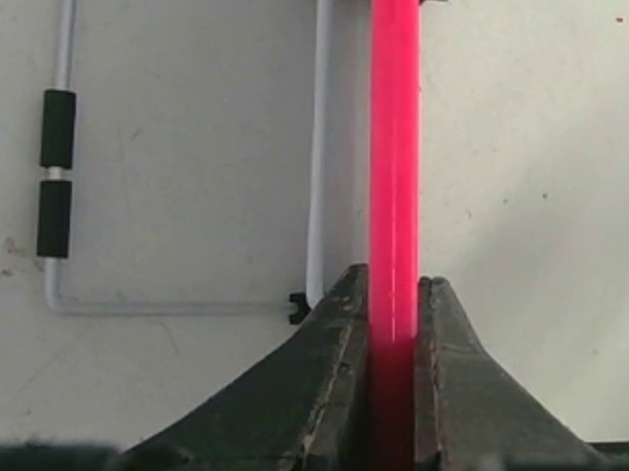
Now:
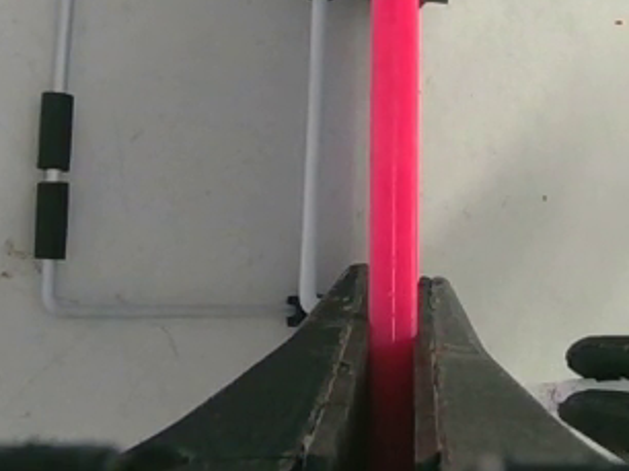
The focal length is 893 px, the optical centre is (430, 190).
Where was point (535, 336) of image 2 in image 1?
[536, 333]
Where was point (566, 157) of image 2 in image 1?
[567, 154]
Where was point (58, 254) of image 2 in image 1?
[61, 252]
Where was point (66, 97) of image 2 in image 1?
[68, 95]
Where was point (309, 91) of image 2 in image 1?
[310, 89]
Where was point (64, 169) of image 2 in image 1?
[67, 167]
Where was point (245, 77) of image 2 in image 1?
[246, 74]
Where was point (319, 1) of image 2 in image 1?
out of view
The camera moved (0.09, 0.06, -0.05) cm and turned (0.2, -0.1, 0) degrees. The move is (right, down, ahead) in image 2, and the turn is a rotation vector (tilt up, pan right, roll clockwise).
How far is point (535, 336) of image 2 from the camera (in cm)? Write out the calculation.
Match in image 1: (536, 333)
Lens distortion: small
Without the rotation = (536, 333) rotated by (-0.2, 0.1, 0) degrees = (538, 336)
Shift in x = 538 - 535 = 3 px, too small to triangulate
Depth by eye ≈ 48.5 cm
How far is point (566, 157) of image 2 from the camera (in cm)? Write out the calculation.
Match in image 1: (567, 154)
Lens distortion: small
Without the rotation = (567, 154) rotated by (-0.2, 0.1, 0) degrees = (569, 157)
Shift in x = 569 - 566 = 3 px, too small to triangulate
Depth by eye ≈ 50.8 cm
